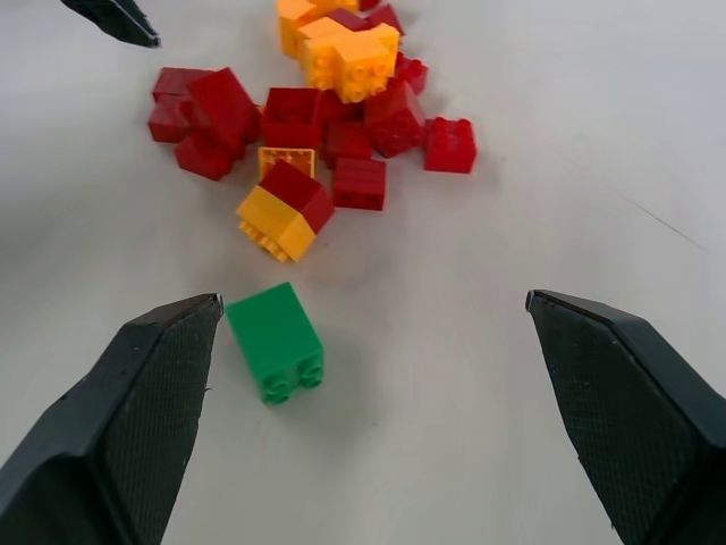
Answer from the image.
Nearer to camera: the green block at (275, 342), or the point at (457, 248)?
[A] the green block at (275, 342) [B] the point at (457, 248)

A

Give me the depth of the point at (651, 438).
[A] 3.1 cm [B] 6.3 cm

B

For this image, determine the depth of the point at (185, 182).
[A] 47.7 cm [B] 14.3 cm [C] 26.1 cm

C

Of the point at (677, 477) and the point at (262, 103), which one is farther from the camera?
[A] the point at (677, 477) [B] the point at (262, 103)

B

Tell me the distance between the camera and the point at (150, 497).
[A] 14.0 cm [B] 9.6 cm [C] 6.6 cm

C

Please tell me the depth of the point at (515, 186) as seen from the camera.
[A] 28.0 cm [B] 41.0 cm

A

